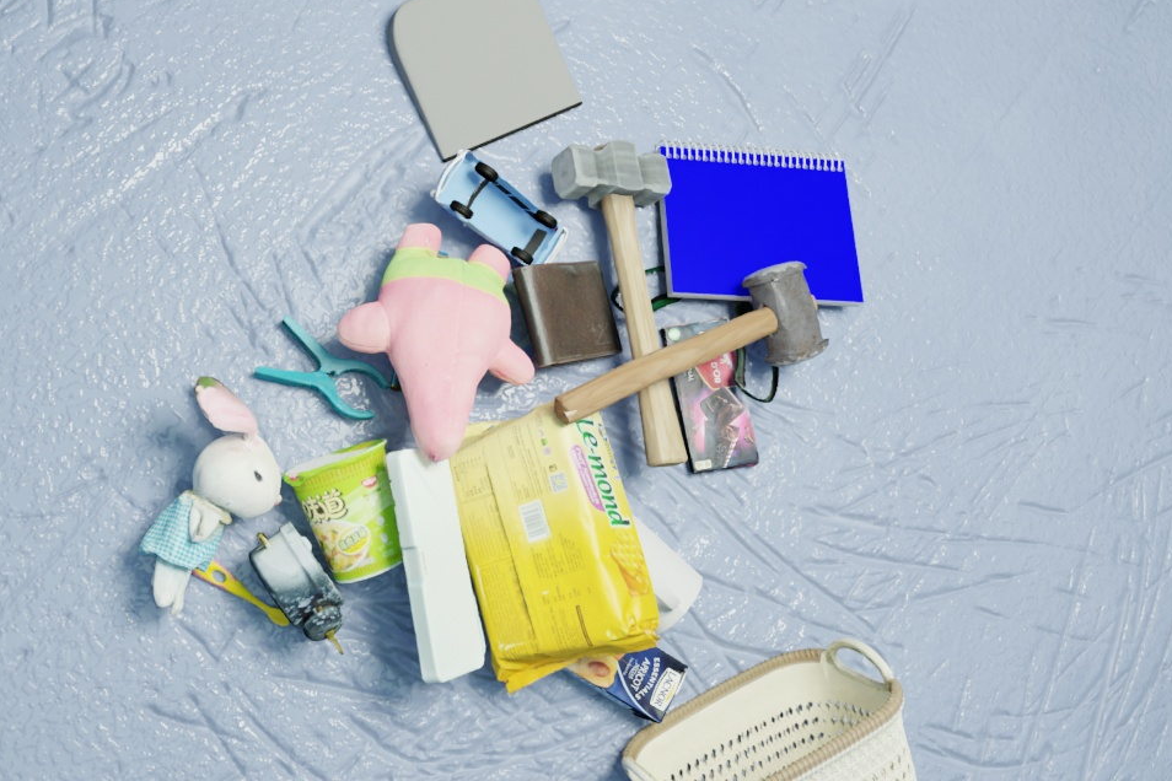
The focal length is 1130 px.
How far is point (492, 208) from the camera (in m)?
1.052
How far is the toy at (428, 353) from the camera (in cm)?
101.7
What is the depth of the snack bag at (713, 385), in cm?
113.8
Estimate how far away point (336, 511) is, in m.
0.963
